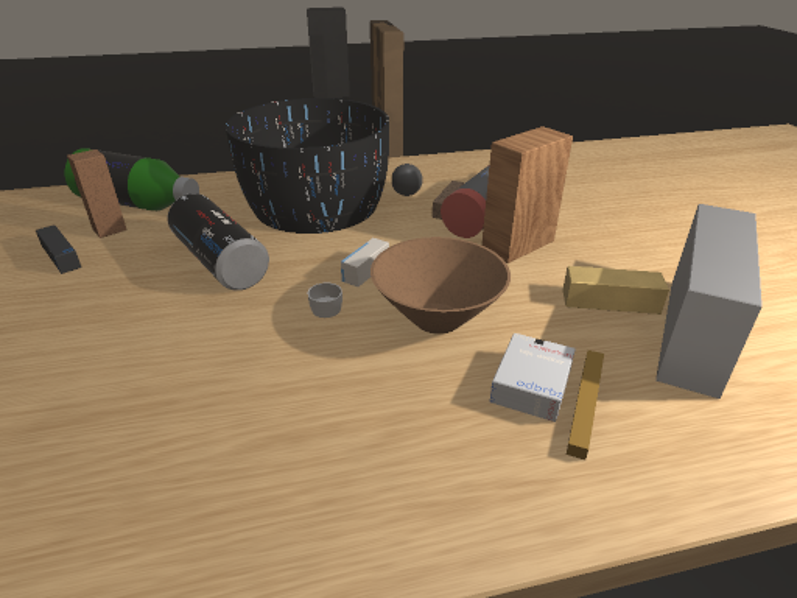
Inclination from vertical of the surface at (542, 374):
90 deg
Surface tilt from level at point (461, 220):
90 deg
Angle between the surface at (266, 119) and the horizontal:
89 deg
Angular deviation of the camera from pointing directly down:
55 deg
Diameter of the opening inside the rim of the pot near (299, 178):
0.175 metres
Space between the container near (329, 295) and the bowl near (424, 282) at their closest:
0.041 metres
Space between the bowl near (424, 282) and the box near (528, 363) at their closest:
0.029 metres
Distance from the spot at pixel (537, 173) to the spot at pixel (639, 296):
0.149 metres
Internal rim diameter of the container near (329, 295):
0.028 metres
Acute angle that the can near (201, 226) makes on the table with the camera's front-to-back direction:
38 deg
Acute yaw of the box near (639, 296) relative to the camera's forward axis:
82 deg
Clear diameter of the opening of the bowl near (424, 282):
0.112 metres
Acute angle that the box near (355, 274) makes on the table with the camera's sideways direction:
58 deg
